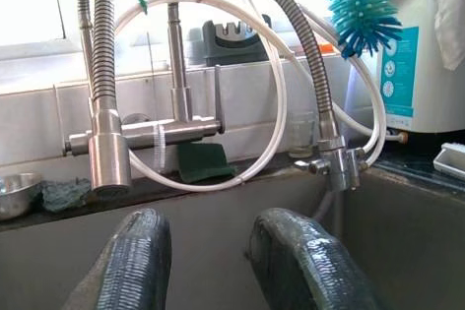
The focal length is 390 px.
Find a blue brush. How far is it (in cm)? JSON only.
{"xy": [365, 22], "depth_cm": 37.0}
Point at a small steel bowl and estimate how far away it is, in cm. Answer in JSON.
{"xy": [1, 199], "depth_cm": 40.8}
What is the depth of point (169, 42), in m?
0.438
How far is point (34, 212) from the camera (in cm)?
43.2
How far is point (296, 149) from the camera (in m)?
0.539
